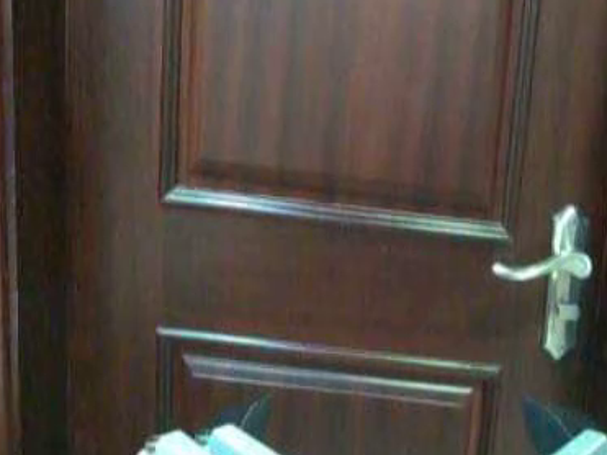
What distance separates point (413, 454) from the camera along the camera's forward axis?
2.291 ft

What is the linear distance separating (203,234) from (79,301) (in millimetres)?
178

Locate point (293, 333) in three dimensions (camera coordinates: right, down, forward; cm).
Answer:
(-1.0, 10.3, 70.1)

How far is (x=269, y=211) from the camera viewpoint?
0.687m

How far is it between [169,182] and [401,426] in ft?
1.255

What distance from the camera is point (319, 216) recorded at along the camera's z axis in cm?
67.9

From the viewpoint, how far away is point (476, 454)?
0.686m

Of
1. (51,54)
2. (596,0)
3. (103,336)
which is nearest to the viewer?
(596,0)

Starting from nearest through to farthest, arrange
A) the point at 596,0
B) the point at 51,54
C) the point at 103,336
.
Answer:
the point at 596,0
the point at 51,54
the point at 103,336

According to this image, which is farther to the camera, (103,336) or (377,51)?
(103,336)

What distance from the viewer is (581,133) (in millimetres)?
623

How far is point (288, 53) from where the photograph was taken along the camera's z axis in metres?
0.669

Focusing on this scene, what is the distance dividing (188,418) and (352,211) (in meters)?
0.302

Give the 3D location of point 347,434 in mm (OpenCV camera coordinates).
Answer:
(61, 207, 708)

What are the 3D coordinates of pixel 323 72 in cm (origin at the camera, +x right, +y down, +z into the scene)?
(2.7, -14.4, 66.5)

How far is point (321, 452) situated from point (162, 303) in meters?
0.255

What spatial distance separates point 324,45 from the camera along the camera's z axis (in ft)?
2.169

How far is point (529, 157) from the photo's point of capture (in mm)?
637

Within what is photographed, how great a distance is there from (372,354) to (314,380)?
8.0cm

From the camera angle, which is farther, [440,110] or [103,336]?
[103,336]

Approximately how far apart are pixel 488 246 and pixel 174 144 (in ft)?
1.335

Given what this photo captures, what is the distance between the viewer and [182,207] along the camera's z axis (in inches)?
27.66
